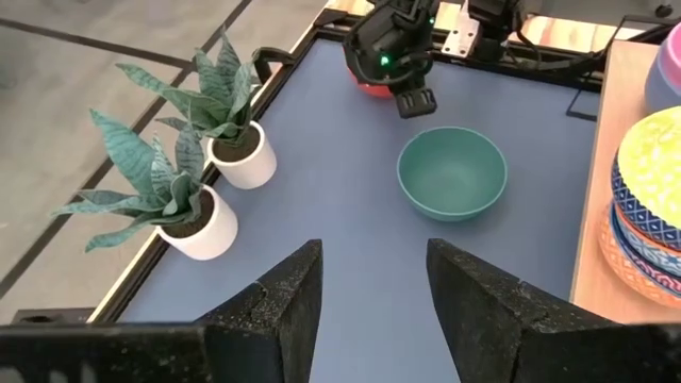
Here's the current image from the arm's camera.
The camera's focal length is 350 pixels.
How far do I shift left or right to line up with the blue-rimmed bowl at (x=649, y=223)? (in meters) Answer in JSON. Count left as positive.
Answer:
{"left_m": -0.19}
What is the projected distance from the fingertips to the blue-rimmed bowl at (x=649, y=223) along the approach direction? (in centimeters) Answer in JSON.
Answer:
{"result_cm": 11}
